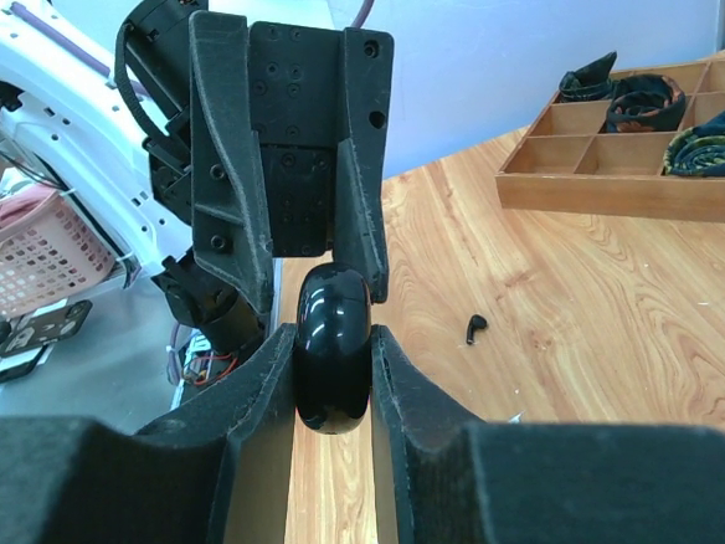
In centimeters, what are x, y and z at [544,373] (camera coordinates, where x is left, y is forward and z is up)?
(-15.6, 41.6, -8.7)

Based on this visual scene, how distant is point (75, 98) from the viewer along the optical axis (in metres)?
0.347

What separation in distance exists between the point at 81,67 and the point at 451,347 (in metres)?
0.389

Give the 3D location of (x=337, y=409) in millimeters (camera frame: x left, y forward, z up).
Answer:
(6, 123, -35)

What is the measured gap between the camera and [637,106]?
579mm

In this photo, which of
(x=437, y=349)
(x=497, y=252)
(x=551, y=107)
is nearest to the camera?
(x=437, y=349)

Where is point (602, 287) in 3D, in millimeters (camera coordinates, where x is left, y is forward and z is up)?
(-230, 462, -15)

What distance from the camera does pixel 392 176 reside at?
779mm

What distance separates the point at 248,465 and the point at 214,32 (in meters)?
0.166

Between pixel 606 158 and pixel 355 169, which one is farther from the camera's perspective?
pixel 606 158

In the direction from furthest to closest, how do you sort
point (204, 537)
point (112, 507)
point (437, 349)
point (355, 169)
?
point (437, 349) > point (355, 169) > point (204, 537) > point (112, 507)

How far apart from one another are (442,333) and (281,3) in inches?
13.91

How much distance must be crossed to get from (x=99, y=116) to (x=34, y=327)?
61.8cm

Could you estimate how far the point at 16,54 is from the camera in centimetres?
34.0

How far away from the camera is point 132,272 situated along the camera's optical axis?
0.827 metres

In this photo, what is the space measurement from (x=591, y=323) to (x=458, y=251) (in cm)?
18.5

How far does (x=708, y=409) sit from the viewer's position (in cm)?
34.6

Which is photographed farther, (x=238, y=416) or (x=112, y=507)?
(x=238, y=416)

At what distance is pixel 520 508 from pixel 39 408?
0.779 m

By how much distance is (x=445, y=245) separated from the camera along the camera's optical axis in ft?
1.962

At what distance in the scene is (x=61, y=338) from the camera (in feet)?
2.431

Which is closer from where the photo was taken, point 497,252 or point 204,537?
point 204,537

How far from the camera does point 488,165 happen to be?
2.299 feet
